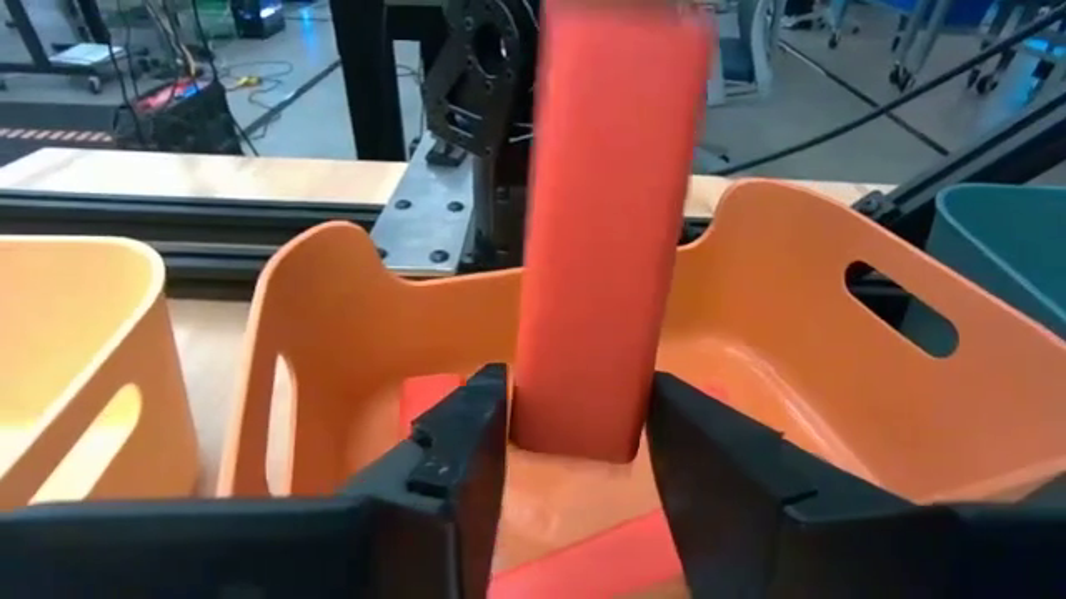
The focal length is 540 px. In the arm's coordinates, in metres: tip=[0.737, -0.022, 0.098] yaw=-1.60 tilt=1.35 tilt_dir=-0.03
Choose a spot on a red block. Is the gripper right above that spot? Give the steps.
Red block: pixel (608, 218)
Spot straight below the gripper: (587, 398)
Error right in the picture: about 0.001 m
Error up in the picture: about -0.001 m
Picture right, in the arm's axes = (cos(yaw), sin(yaw)) = (cos(-1.60), sin(-1.60)) = (-0.029, -1.000)
Picture up, in the arm's axes = (-sin(yaw), cos(yaw)) = (1.000, -0.029)
Move = error right * picture right + error up * picture up = 0.001 * (-0.029, -1.000) + (-0.001) * (1.000, -0.029) = (-0.001, -0.001) m
Goal = tip + move = (0.737, -0.022) + (-0.001, -0.001) = (0.736, -0.023) m
Distance to move = sqrt((-0.001)^2 + (-0.001)^2) = 0.001 m
Lined up (within 0.02 m)? 0.001 < 0.02, so yes
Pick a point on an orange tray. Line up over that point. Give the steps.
Orange tray: pixel (800, 250)
Spot straight below the gripper: (587, 398)
Error right in the picture: about 0.093 m
Error up in the picture: about 0.108 m
Picture right, in the arm's axes = (cos(yaw), sin(yaw)) = (cos(-1.60), sin(-1.60)) = (-0.029, -1.000)
Picture up, in the arm's axes = (-sin(yaw), cos(yaw)) = (1.000, -0.029)
Move = error right * picture right + error up * picture up = 0.093 * (-0.029, -1.000) + 0.108 * (1.000, -0.029) = (0.105, -0.096) m
Goal = tip + move = (0.737, -0.022) + (0.105, -0.096) = (0.842, -0.118) m
Distance to move = sqrt(0.105^2 + (-0.096)^2) = 0.142 m
Lined up already (within 0.02 m)? 0.142 >= 0.02, so no
